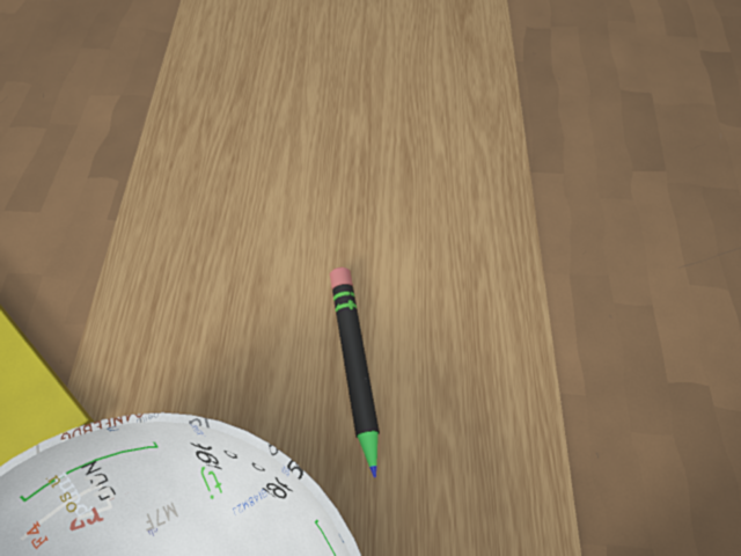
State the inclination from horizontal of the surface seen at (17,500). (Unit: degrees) 65 degrees.
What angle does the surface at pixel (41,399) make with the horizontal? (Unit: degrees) 0 degrees.
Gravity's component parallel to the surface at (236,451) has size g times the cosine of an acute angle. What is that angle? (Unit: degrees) 21 degrees.
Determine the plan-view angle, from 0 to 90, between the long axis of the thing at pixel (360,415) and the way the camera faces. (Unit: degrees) 10 degrees.
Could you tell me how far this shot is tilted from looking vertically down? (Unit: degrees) 29 degrees.
